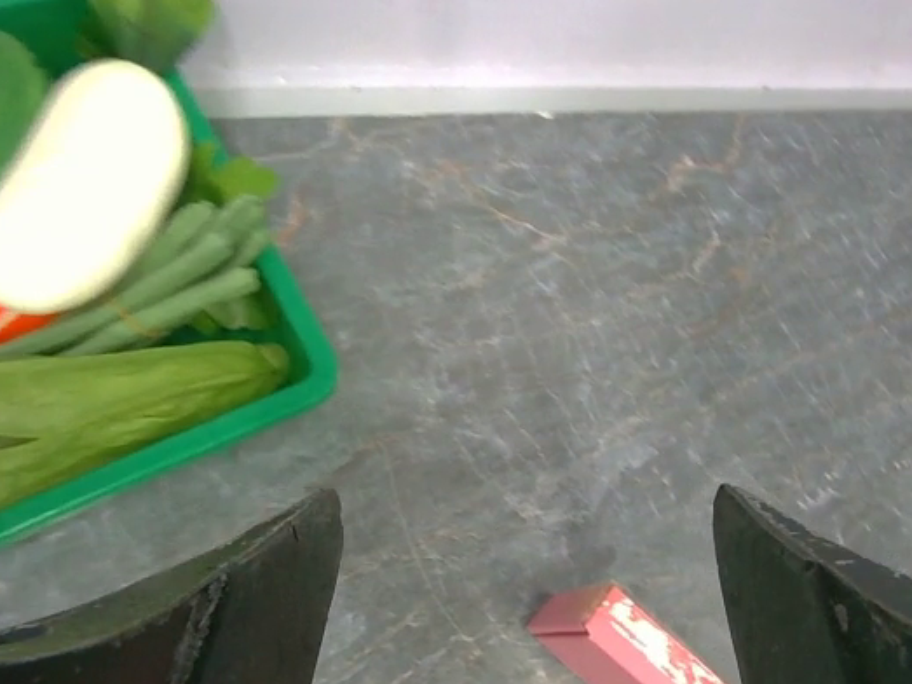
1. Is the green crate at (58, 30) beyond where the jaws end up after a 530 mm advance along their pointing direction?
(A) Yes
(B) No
B
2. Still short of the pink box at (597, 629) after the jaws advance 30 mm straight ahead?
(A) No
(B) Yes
B
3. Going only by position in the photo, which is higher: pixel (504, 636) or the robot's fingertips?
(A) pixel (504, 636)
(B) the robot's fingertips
B
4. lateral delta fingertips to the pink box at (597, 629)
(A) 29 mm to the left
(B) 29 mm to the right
B
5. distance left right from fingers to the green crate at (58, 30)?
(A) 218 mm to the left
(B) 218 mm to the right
A
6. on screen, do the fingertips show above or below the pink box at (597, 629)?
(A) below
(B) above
B
